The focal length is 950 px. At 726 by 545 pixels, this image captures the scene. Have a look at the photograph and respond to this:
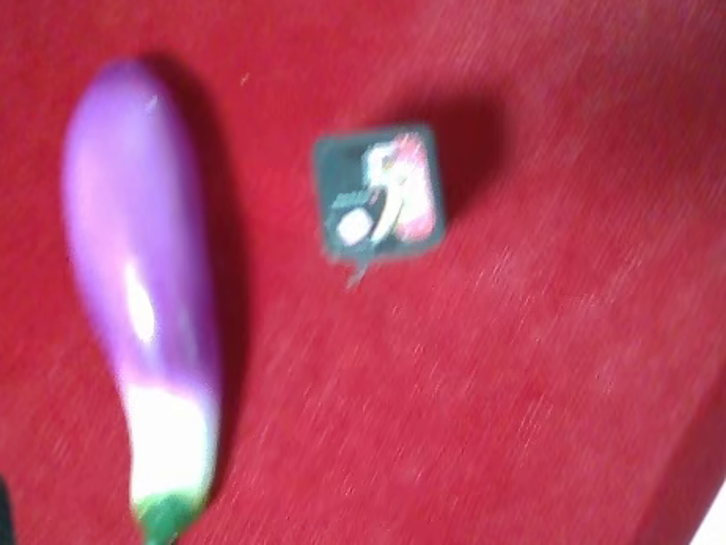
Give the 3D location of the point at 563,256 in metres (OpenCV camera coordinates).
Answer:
(0.083, -0.006, 0.395)

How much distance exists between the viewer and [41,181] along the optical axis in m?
0.386

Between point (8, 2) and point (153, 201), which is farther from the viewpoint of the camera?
point (8, 2)

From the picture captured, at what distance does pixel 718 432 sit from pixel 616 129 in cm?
13.2

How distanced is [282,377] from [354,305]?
42 millimetres

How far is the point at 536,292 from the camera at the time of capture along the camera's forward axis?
1.294 ft

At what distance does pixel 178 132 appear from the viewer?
0.363 metres

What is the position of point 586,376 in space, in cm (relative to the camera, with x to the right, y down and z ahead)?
(9.2, 4.3, 39.5)

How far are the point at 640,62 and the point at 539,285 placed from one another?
0.100m

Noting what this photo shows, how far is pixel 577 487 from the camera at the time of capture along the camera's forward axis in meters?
0.394

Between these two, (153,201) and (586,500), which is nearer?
(153,201)

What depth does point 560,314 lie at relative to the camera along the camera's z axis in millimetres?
395

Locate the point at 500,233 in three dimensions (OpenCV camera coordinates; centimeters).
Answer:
(5.7, -1.6, 39.4)

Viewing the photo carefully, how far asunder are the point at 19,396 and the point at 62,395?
0.017 meters

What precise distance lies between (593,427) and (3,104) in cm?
27.4

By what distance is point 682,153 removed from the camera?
397 mm

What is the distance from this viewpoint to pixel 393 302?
0.392 metres

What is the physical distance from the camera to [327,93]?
0.391 m

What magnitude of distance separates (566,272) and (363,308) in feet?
0.279

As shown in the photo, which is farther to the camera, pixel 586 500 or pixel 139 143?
pixel 586 500

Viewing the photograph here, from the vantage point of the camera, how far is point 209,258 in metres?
0.388
